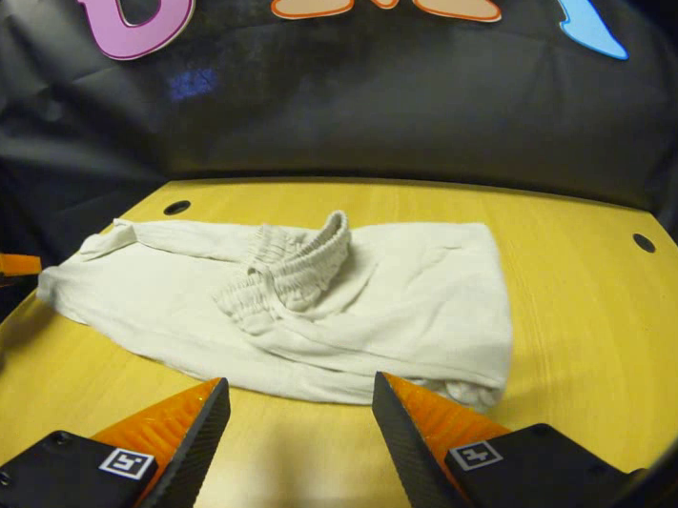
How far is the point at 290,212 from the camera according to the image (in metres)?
0.471

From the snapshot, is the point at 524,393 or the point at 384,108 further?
the point at 384,108

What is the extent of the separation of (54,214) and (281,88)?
0.601 metres

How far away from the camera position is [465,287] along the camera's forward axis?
0.825ft

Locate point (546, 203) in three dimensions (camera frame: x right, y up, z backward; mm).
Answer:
(376, 100, -449)

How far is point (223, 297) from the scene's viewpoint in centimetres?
25.4

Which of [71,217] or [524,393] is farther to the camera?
[71,217]

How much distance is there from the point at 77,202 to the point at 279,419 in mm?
706

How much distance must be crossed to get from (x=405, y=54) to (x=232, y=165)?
0.390 metres

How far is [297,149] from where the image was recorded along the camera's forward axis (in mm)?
502

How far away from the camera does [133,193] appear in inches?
23.08

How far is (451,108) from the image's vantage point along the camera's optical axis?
1.327 ft

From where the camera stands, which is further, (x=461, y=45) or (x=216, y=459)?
(x=461, y=45)

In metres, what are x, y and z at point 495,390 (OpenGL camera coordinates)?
(0.116, -0.108, -0.179)

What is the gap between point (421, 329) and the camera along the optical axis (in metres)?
0.214

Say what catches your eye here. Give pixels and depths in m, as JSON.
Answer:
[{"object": "waist", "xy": [295, 262], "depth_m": 0.257}]

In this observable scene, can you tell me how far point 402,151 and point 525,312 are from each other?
34.0cm

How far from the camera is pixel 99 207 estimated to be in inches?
21.95
